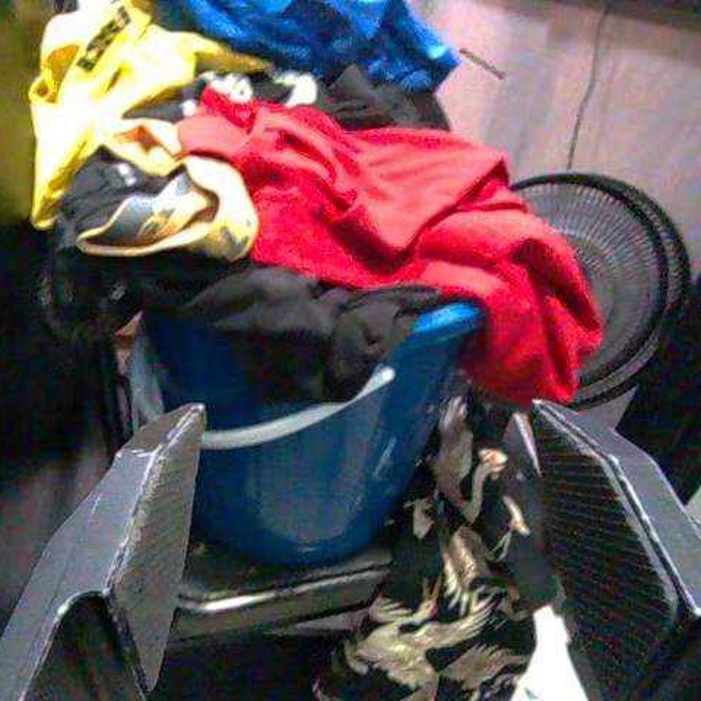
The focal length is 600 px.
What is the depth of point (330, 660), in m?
0.639
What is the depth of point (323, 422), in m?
0.379
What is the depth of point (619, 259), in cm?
78.6
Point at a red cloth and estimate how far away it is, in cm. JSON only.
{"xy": [362, 208], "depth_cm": 34.7}
